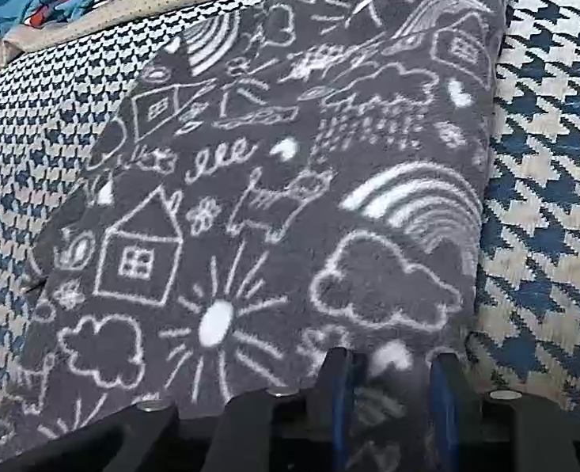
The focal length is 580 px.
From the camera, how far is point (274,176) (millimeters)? Approximately 208 mm.
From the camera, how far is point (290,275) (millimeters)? Approximately 180 mm.
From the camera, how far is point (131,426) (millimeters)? Approximately 86 mm.
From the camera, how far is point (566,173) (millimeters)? Approximately 207 mm.
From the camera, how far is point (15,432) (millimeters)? Approximately 214 mm.
